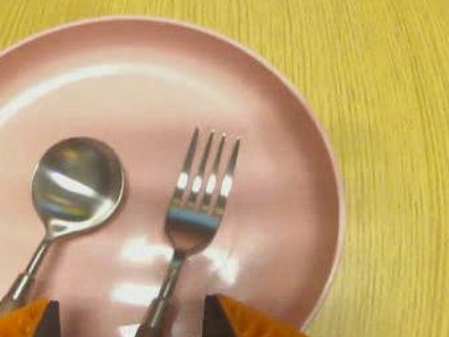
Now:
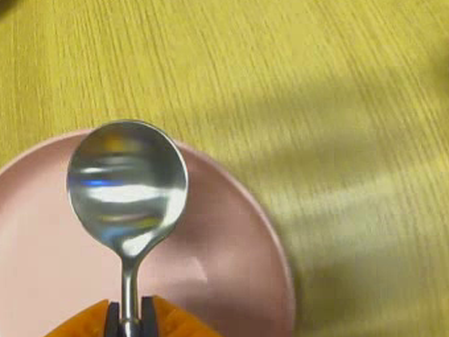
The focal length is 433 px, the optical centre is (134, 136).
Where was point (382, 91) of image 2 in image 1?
[434, 98]
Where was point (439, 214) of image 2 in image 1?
out of view
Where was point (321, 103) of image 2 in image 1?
[379, 86]
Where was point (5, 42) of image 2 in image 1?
out of view
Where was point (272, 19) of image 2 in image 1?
[354, 4]
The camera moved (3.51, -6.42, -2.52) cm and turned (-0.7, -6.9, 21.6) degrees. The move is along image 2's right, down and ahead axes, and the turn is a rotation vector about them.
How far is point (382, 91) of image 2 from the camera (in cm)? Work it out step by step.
Match in image 1: (434, 98)
Lens distortion: too large to triangulate
Depth by eye ~ 20.2 cm
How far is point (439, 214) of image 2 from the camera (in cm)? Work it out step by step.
Match in image 1: out of view, so can't triangulate
Depth by eye ~ 17.1 cm
